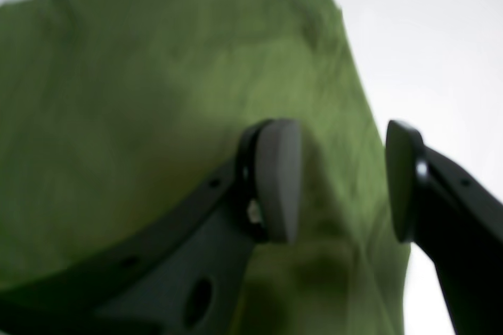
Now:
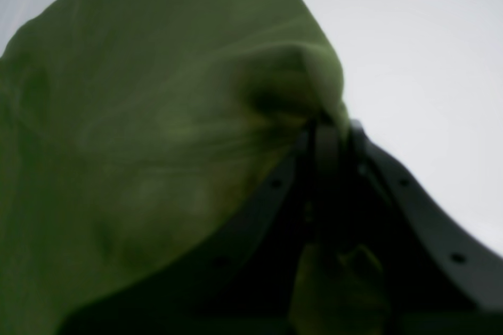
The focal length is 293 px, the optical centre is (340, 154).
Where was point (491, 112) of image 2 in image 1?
[378, 30]
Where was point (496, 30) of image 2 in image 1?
out of view
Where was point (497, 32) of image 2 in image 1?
out of view
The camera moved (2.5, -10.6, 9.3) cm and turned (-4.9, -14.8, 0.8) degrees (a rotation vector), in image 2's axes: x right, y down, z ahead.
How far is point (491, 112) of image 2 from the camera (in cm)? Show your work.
Match in image 1: (378, 30)
Lens distortion: small
Corrected for the turn = (378, 30) rotated by (4.9, 14.8, -0.8) degrees = (461, -12)
Shift in y = -12 - 112 = -124 px
Pixels from centre = -12 - 154 = -166 px
Depth = (focal length * move down - pixels from centre * move ahead) / shift = (293 * (-10.6) - (-166) * 9.3) / (-124) = (-3105.8 - (-1543.8)) / (-124) = -1562 / (-124) = 12.6 cm
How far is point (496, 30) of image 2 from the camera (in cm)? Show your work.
Match in image 1: out of view, so can't triangulate
Depth: about 13.3 cm
